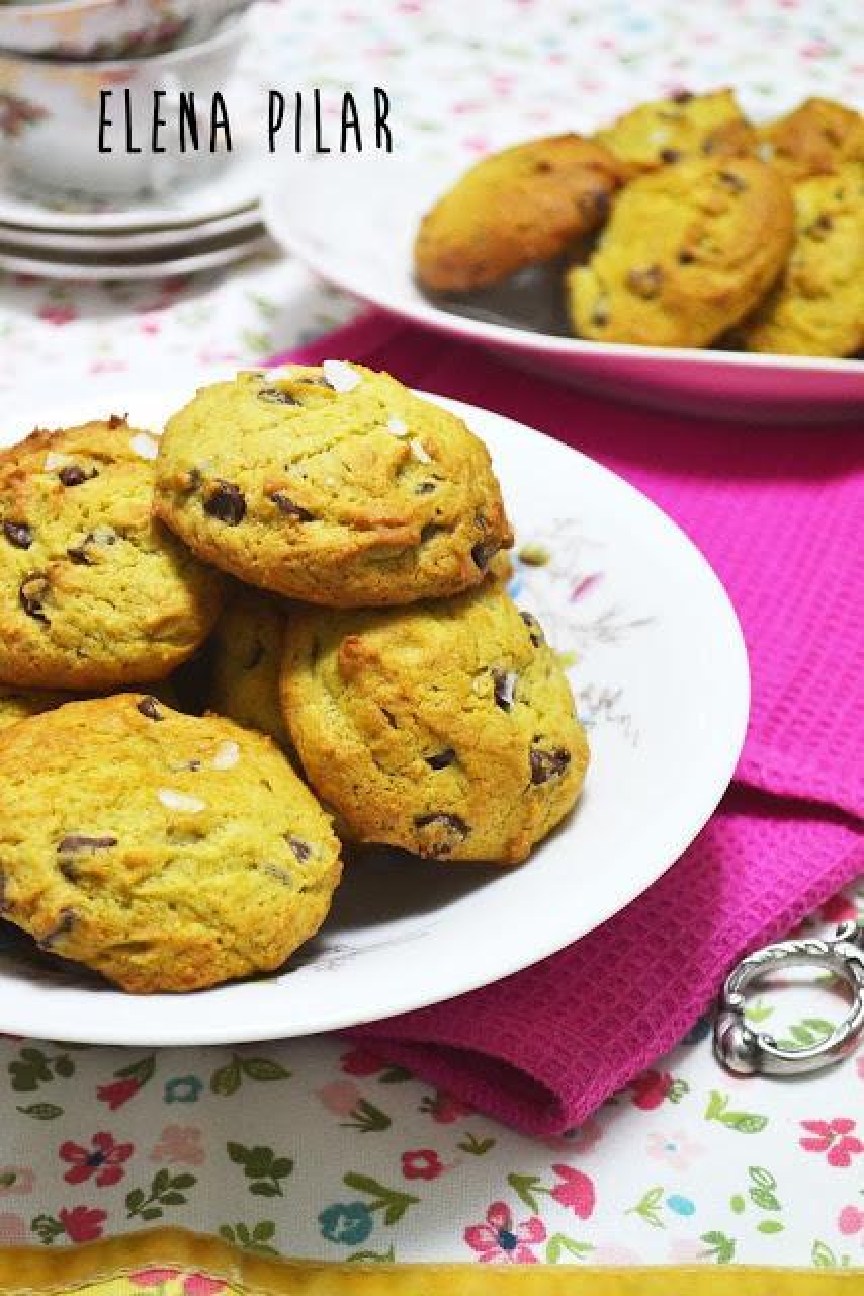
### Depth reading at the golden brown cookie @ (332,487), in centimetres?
47.2 centimetres.

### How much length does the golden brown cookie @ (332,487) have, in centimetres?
7.3 centimetres.

